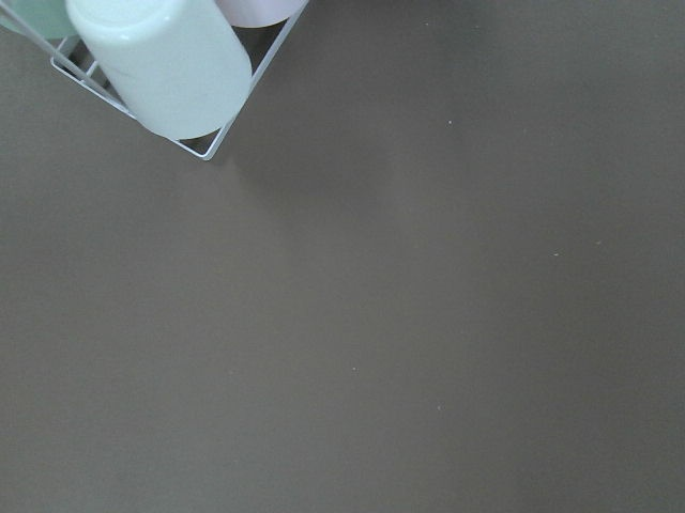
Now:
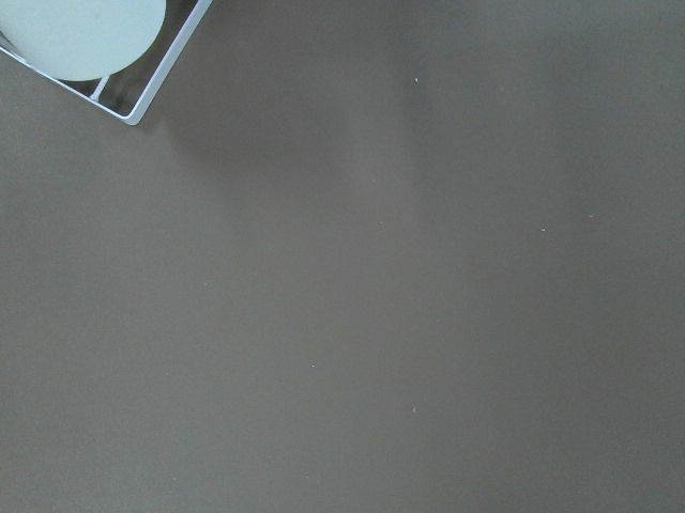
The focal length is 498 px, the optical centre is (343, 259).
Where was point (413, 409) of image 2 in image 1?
[440, 406]
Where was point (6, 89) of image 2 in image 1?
[100, 127]
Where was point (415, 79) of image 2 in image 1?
[449, 122]
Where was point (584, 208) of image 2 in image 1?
[593, 237]
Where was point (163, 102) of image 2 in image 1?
[232, 140]
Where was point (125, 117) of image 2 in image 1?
[202, 155]
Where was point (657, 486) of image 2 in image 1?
[648, 477]
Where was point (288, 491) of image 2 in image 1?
[332, 471]
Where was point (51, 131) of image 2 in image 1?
[138, 165]
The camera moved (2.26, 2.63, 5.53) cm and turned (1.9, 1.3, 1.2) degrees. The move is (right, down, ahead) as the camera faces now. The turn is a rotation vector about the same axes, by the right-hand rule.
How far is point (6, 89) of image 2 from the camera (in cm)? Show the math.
Same point in image 1: (100, 127)
Lens distortion: small
Corrected for the turn = (100, 127) rotated by (-1.9, -1.3, -1.2) degrees = (85, 148)
Disparity in x = 85 − 6 = 79 px
Pixels from centre = 85 − 343 = -258 px
Depth = (focal length × move right − pixels from centre × move ahead) ÷ disparity = (498 × 2.26 − (-258) × 5.53) ÷ 79 = (1125.48 − (-1426.74)) ÷ 79 = 2552.22 ÷ 79 = 32.3 cm
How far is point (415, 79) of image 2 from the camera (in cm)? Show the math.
Same point in image 1: (449, 122)
Lens distortion: small
Corrected for the turn = (449, 122) rotated by (-1.9, -1.3, -1.2) degrees = (434, 138)
Disparity in y = 138 − 79 = 59 px
Pixels from centre = 138 − 259 = -121 px
Depth = (focal length × move down − pixels from centre × move ahead) ÷ disparity = (498 × 2.63 − (-121) × 5.53) ÷ 59 = (1309.74 − (-669.13)) ÷ 59 = 1978.87 ÷ 59 = 33.5 cm
